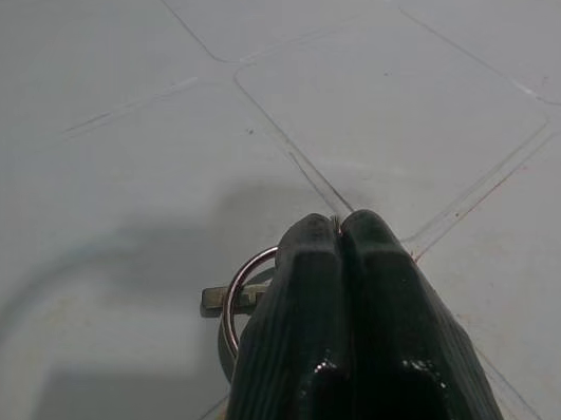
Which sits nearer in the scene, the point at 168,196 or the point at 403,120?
the point at 168,196

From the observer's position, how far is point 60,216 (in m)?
0.13

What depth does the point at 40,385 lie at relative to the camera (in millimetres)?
99

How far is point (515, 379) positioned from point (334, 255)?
0.06 meters

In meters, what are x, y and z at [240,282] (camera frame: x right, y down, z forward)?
(-0.011, 0.018, 0.112)

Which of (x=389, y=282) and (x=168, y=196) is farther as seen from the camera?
(x=168, y=196)

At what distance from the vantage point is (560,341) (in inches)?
4.16

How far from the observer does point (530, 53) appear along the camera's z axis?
0.20 metres

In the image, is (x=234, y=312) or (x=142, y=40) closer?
(x=234, y=312)

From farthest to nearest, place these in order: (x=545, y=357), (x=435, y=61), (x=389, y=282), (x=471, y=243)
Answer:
(x=435, y=61) → (x=471, y=243) → (x=545, y=357) → (x=389, y=282)

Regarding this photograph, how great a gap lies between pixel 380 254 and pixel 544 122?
0.442ft

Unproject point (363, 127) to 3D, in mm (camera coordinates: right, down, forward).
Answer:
(31, -31, 160)

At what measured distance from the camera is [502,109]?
0.567 ft

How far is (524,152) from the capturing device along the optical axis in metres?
0.15

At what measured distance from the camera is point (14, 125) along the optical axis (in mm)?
154

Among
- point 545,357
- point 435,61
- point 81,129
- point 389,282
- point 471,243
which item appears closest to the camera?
point 389,282

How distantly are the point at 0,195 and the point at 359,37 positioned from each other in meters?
0.16

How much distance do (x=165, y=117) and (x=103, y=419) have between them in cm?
10.2

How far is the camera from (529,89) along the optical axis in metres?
0.18

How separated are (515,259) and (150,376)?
102 millimetres

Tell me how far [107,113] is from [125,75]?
26 millimetres

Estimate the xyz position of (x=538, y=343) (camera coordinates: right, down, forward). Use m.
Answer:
(0.064, 0.033, 0.105)

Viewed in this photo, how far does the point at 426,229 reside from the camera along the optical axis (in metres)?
0.13
